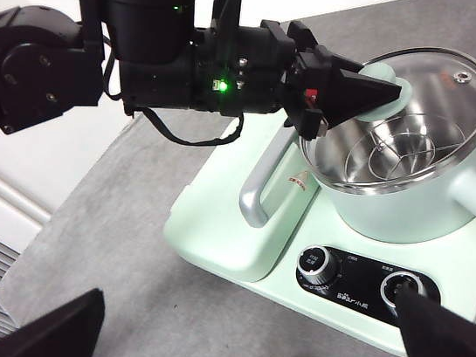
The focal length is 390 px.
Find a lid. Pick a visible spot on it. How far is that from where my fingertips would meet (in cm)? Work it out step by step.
Where the fingertips would meet: pixel (252, 300), depth ≈ 12.3 cm
Lid: pixel (400, 145), depth ≈ 35.5 cm
Ahead = object depth − fingertip depth = 35.5 − 12.3 = 23.2 cm
Right of the fingertips ≈ 13.5 cm
Down from the fingertips ≈ -8.4 cm
Total distance = √(ahead² + right² + down²) = √(23.2² + 13.5² + (-8.4)²) = 28.1 cm
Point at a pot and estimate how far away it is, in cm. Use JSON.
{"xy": [408, 189], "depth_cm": 29.7}
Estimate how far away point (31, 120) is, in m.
0.265
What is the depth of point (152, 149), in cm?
81.3
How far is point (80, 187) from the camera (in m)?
0.877
